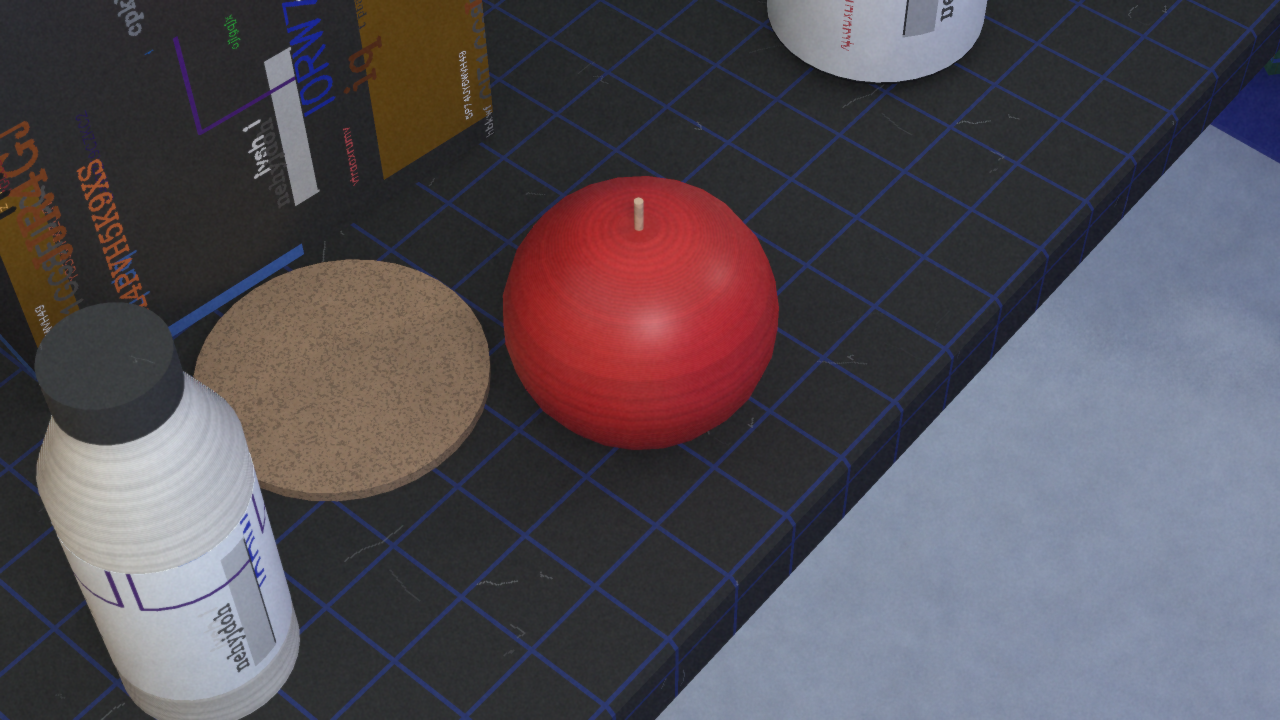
Operator: How far does the camera sit from point <571, 698>?
1. 0.275 metres
2. 0.520 metres
Robot: 2
Operator: Who's farther from the camera here, the bottle @ <162, 519> or point <159, 300>?
1. the bottle @ <162, 519>
2. point <159, 300>
Robot: 2
Operator: Say how far the coaster @ <349, 377> is from point <305, 438>.
1. 0.056 metres
2. 0.037 metres
3. 0.085 metres
4. 0.024 metres
Robot: 4
Operator: Where along the depth axis is the coaster @ <349, 377>, counting from the camera?
1. 0.582 metres
2. 0.967 metres
Robot: 1
Operator: What's the distance to point <0, 340> from the camera position?
1. 0.291 metres
2. 0.597 metres
3. 0.142 metres
4. 0.069 metres
Robot: 2
Operator: How much distance lies between the bottle @ <162, 519> and point <159, 300>, point to point?
1. 0.151 metres
2. 0.215 metres
3. 0.105 metres
Robot: 1
